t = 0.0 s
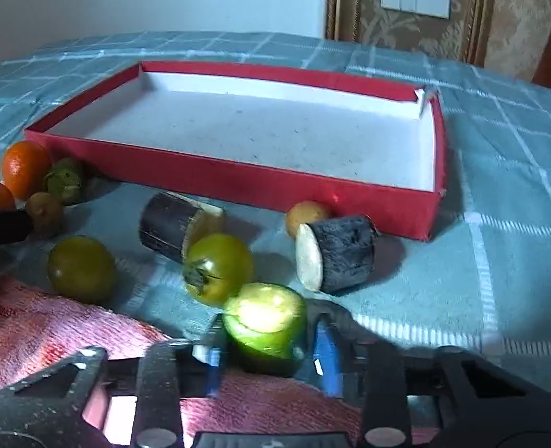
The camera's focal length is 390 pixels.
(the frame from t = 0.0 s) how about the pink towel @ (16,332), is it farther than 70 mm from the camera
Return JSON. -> {"answer": true}
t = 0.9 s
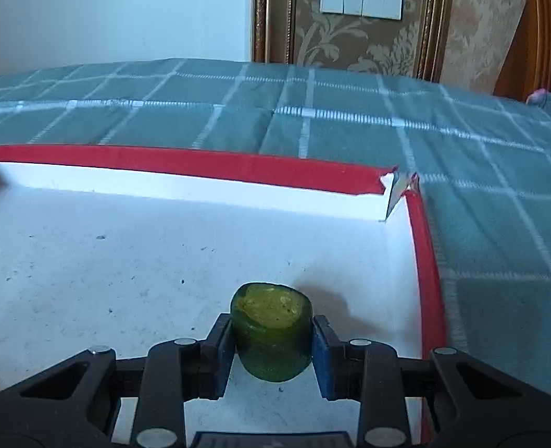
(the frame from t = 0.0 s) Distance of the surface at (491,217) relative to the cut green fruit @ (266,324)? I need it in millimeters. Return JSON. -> {"answer_mm": 193}
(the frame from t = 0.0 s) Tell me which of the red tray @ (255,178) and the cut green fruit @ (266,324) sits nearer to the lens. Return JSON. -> {"answer": "cut green fruit"}
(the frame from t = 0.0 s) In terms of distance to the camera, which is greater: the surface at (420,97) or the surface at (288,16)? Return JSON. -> {"answer": "surface at (288,16)"}
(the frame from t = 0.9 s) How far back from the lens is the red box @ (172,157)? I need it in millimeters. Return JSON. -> {"answer_mm": 235}
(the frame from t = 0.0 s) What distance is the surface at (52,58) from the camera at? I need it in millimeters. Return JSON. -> {"answer_mm": 602}
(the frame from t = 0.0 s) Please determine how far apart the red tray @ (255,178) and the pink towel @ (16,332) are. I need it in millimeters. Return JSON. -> {"answer_mm": 152}
